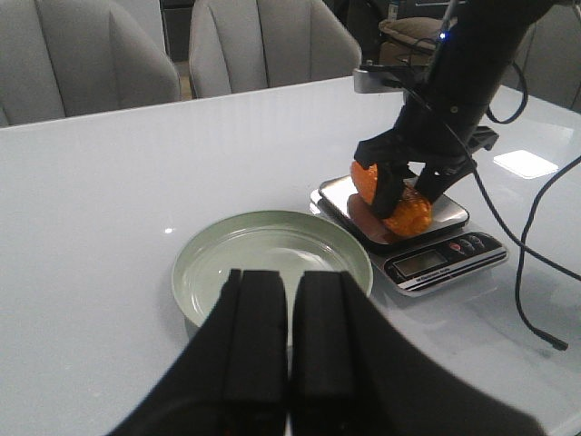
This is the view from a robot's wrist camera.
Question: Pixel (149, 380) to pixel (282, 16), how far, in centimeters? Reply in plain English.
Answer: Measured in 3D, the distance from pixel (149, 380) to pixel (282, 16) is 107.1 cm.

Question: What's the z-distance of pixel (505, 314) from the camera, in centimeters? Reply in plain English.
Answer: Looking through the camera, pixel (505, 314) is about 43.4 cm away.

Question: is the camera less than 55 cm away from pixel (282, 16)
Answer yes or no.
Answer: No

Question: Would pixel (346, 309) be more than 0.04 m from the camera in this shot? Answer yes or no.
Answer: Yes

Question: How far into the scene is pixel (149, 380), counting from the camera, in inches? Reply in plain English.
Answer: Relative to the camera, pixel (149, 380) sits at a depth of 14.5 in.

